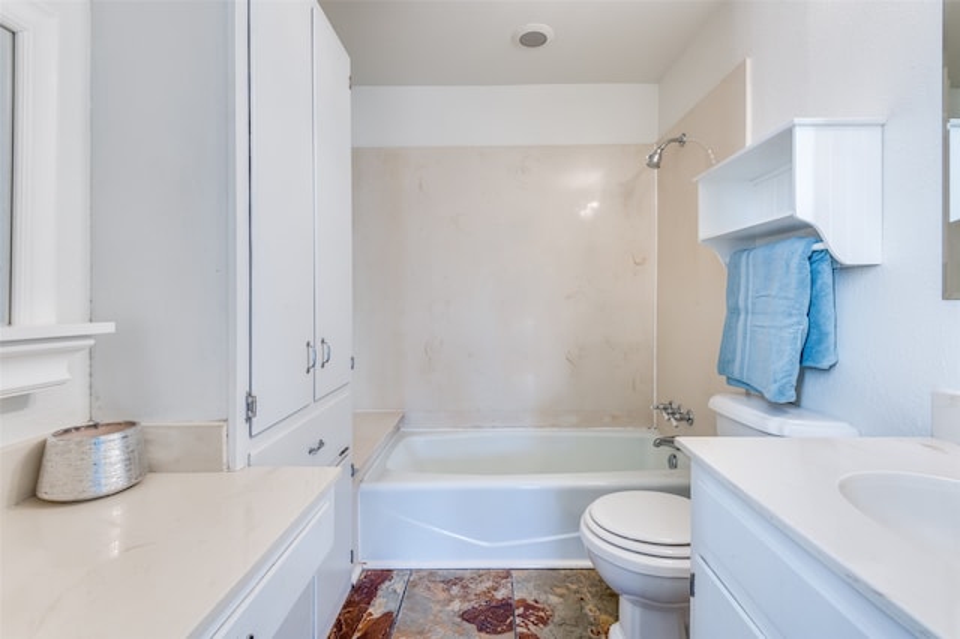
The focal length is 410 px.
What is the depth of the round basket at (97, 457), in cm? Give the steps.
Edge pixels: (41, 462), (145, 462)
Physical size: about 18.4 cm
Size in pixels = 145 - 41 = 104 px
Distance = focal length * physical size / size in pixels = 410 * 18.4 / 104 = 72.5 cm
